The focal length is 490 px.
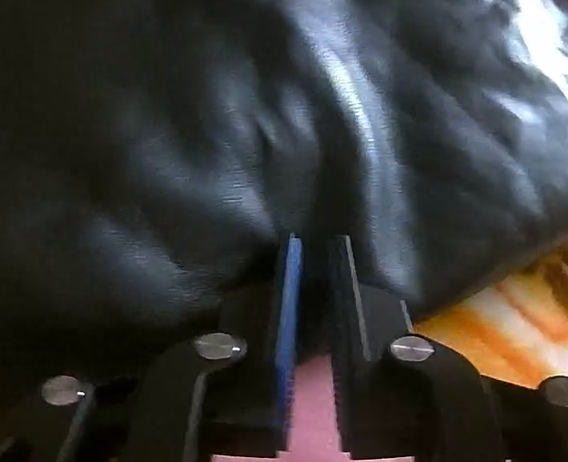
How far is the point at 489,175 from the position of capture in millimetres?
157

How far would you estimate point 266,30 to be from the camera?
135 millimetres

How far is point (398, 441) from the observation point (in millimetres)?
73

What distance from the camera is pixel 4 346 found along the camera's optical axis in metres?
0.09

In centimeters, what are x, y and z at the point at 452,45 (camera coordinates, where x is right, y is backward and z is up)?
(6.4, -16.8, 6.8)

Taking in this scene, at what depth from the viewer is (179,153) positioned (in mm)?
117

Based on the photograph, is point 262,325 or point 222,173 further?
point 222,173

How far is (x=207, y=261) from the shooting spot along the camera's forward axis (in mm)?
116

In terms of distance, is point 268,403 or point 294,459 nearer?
point 268,403

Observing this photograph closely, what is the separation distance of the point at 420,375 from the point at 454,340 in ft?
0.28

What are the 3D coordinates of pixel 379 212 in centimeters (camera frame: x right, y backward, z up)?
(2.7, -13.7, 0.5)

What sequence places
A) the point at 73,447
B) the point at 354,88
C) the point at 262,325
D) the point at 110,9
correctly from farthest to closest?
1. the point at 354,88
2. the point at 110,9
3. the point at 262,325
4. the point at 73,447

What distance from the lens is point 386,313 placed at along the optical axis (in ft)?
0.32

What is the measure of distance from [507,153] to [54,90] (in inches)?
5.82

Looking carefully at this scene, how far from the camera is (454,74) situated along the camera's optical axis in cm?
16.6

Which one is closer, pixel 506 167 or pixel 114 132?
pixel 114 132

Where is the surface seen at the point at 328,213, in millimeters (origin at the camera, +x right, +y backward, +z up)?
(12, -133, 5)

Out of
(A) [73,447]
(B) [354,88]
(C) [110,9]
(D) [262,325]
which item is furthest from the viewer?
(B) [354,88]

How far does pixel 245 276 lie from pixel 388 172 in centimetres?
5.4

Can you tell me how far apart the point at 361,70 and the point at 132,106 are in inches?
2.88

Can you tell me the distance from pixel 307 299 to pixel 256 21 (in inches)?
3.15

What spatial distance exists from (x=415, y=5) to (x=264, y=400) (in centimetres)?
15.4

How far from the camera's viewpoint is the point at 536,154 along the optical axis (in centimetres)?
16.9
